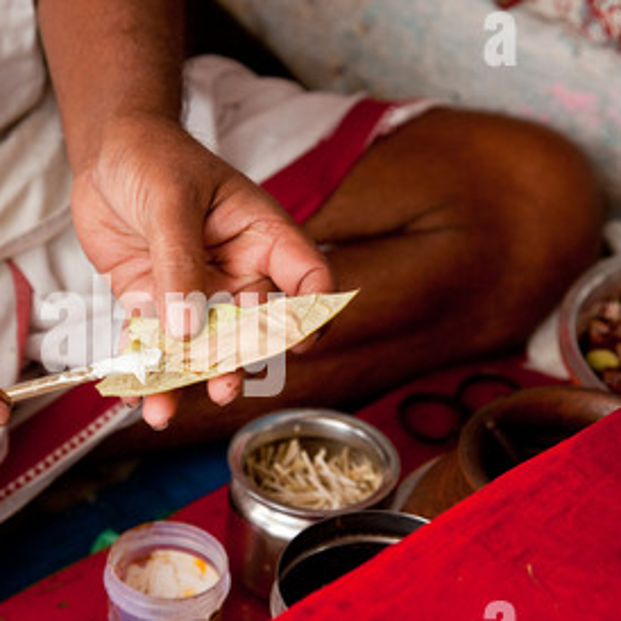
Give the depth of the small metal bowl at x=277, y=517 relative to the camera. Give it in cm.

89.8 cm

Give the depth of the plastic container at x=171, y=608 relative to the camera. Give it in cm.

84.5 cm

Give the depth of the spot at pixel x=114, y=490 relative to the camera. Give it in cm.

110.1 cm

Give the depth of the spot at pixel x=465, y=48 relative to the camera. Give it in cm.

124.8 cm

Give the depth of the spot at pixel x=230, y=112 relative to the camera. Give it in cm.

108.3 cm

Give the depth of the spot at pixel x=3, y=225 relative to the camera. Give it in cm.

97.9 cm

